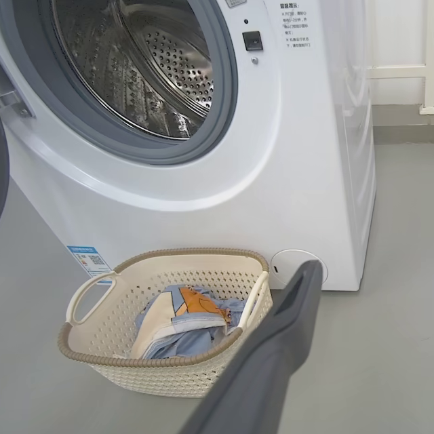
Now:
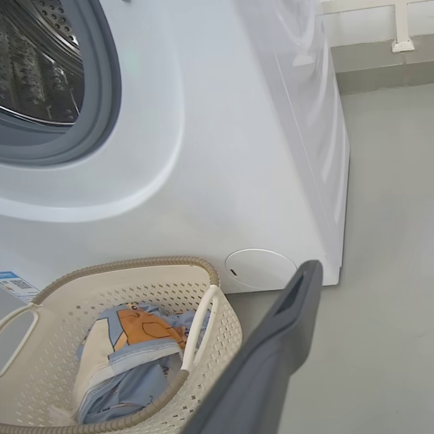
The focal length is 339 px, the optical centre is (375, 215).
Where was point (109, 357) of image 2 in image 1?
[171, 319]
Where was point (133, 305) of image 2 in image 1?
[190, 287]
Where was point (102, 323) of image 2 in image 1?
[166, 294]
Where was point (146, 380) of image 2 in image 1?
[197, 342]
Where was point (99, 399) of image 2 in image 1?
[161, 349]
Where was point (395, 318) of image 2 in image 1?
[402, 324]
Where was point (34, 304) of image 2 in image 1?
[115, 272]
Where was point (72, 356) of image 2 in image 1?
[132, 322]
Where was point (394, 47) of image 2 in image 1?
[421, 110]
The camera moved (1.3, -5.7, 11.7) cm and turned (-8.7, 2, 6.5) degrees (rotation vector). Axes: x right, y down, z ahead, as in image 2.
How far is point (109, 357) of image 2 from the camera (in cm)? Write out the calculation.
In image 1: (171, 319)
Lens distortion: too large to triangulate
Estimated depth ≈ 40.4 cm
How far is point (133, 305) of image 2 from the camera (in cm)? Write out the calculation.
In image 1: (190, 287)
Lens distortion: small
With the camera's turn undone = (190, 287) rotated by (8.7, -2, -6.5) degrees = (186, 256)
Shift in x = 186 - 133 = 53 px
Pixels from centre = 186 - 375 = -189 px
Depth = (focal length * move right - pixels from centre * move ahead) / shift = (339 * 1.3 - (-189) * 11.7) / 53 = (440.7 - (-2211.3)) / 53 = 2652 / 53 = 50.0 cm
